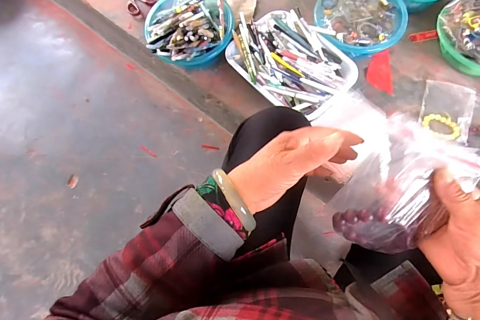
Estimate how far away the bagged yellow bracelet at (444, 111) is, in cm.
70.4
